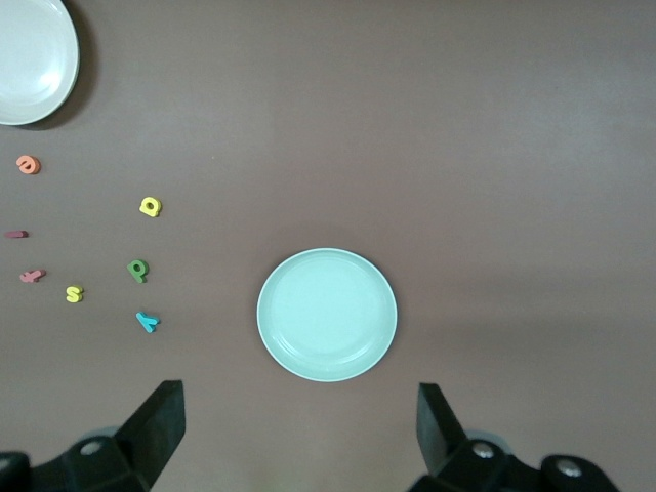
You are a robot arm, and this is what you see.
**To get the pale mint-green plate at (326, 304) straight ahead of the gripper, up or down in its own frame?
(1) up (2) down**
2

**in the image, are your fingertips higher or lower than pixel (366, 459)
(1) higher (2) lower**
1

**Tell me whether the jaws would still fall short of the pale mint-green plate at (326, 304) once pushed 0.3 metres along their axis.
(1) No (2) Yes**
2

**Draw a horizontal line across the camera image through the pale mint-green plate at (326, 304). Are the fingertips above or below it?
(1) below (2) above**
1

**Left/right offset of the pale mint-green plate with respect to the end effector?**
right: 0.009 metres

